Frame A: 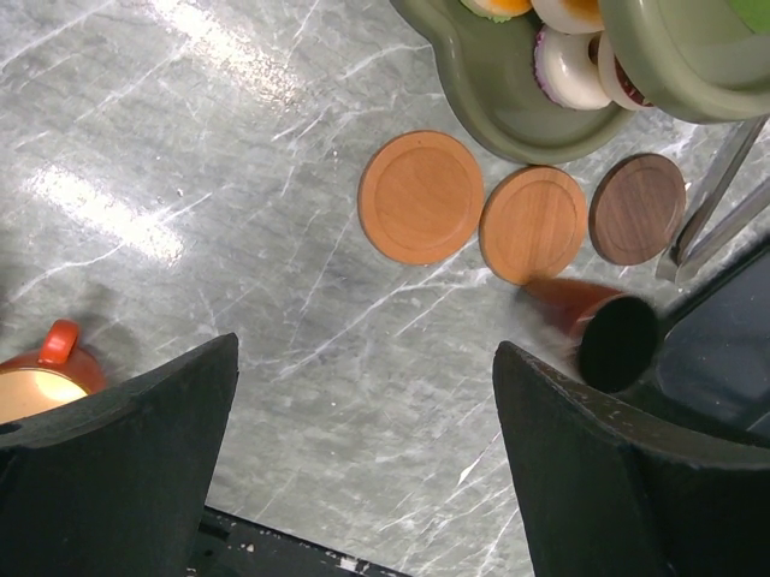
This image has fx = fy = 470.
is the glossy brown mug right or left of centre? right
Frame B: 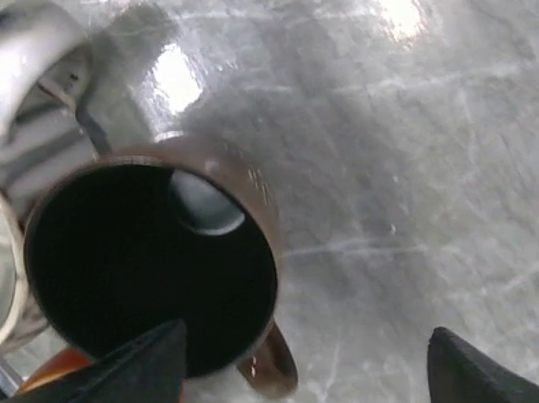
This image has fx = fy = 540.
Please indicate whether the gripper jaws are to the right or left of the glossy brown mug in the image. right
